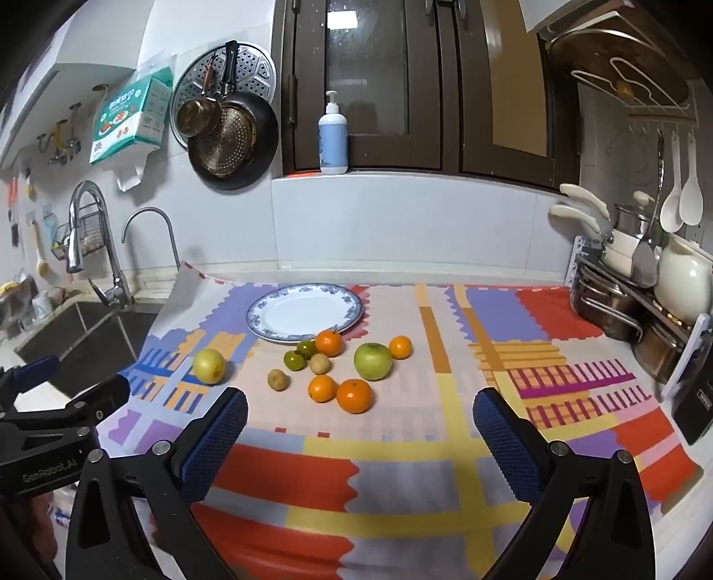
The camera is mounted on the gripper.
Looking at this photo, what's the depth of the surface at column 367, row 374 in cm? Leave out the unit.
Answer: 34.0
Please compare the surface at column 490, row 208 and the surface at column 313, row 432 and say which is nearer to the camera.
Answer: surface at column 313, row 432
Say whether the surface at column 315, row 192 is located less than 100 cm from the camera that shot this.
Answer: Yep
Out of the surface at column 314, row 210 and the surface at column 356, row 531, which is closer in?
Answer: surface at column 356, row 531
